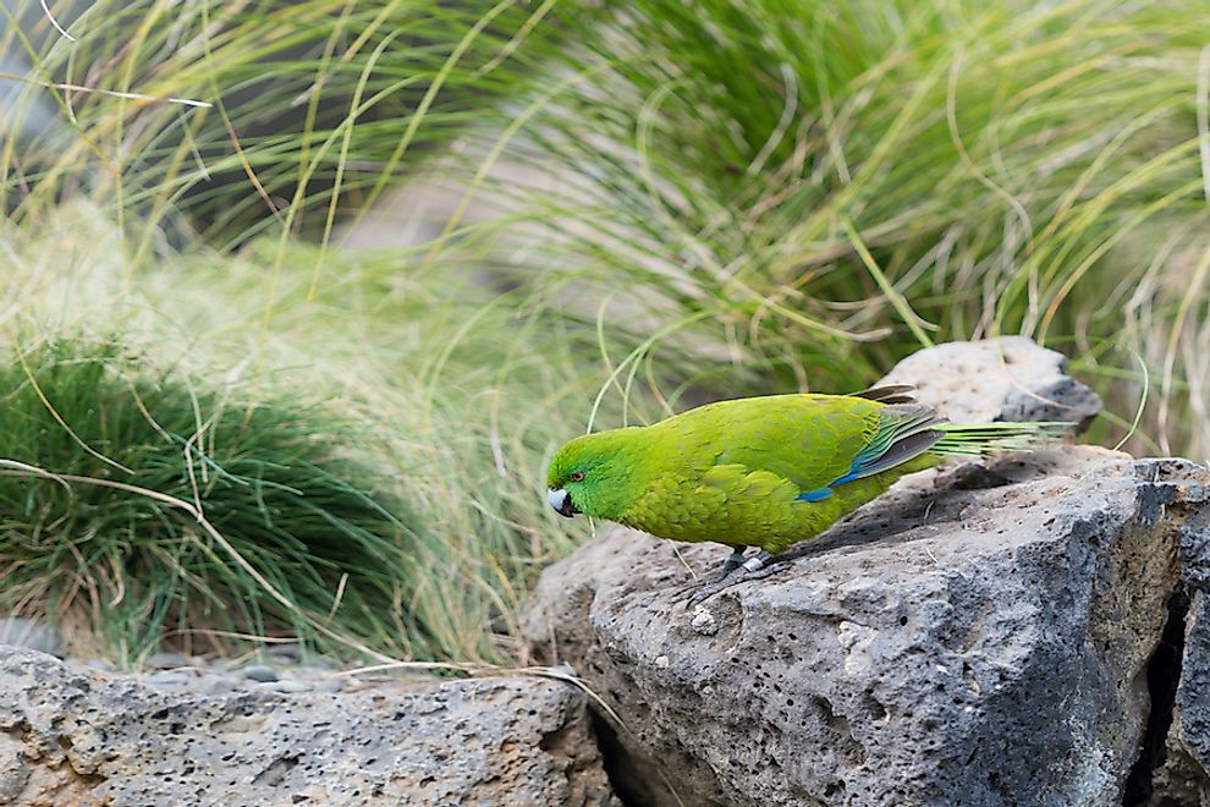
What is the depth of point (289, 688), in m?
5.703
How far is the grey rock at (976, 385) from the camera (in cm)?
577.6
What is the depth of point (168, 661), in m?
5.864
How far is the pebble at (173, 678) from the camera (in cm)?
575.3
